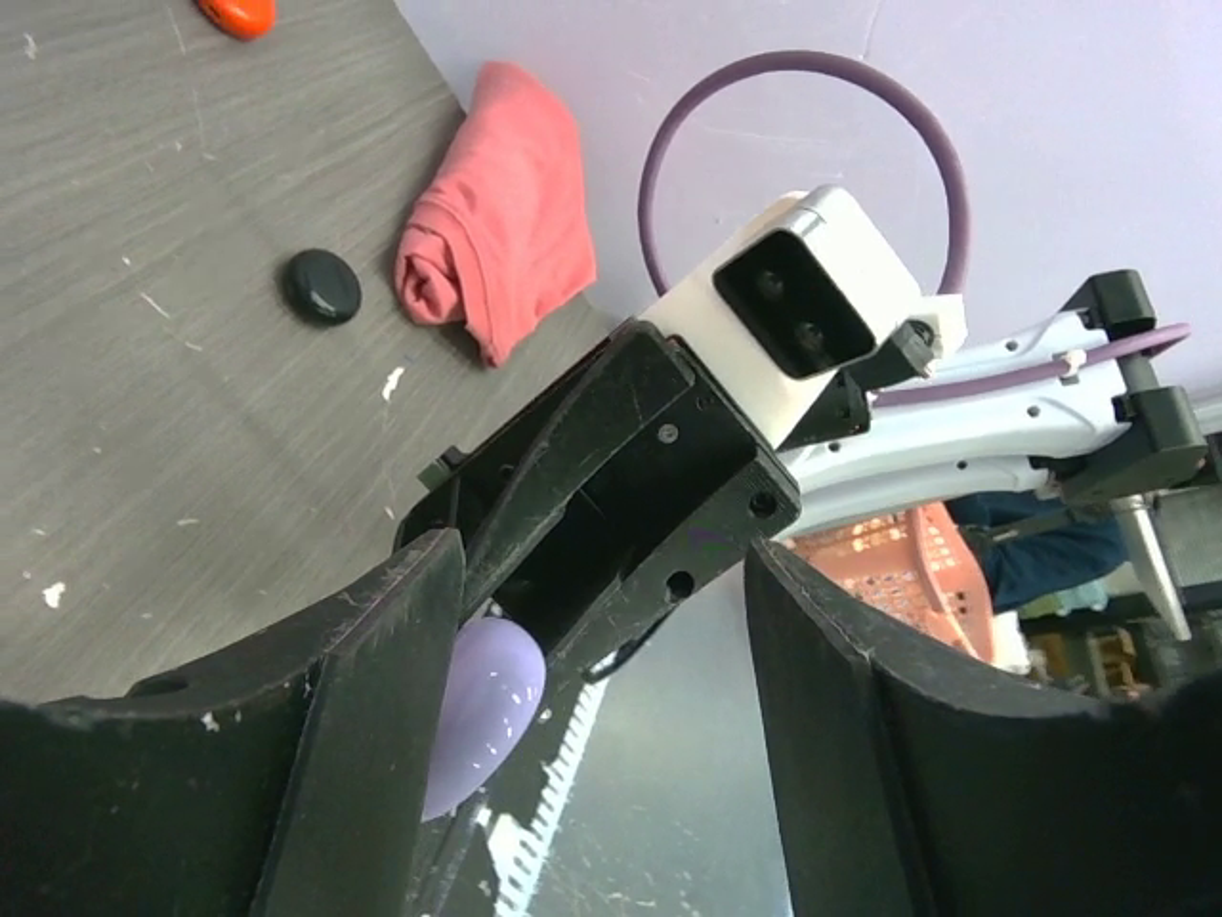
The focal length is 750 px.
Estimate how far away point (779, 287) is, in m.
0.20
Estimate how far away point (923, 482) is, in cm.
44.0
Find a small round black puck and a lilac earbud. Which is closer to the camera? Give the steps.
Small round black puck: at (319, 285), depth ≈ 44.8 cm
Lilac earbud: at (499, 673), depth ≈ 16.2 cm
Compare the depths: 16.2 < 44.8
Closer: lilac earbud
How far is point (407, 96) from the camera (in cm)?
60.2
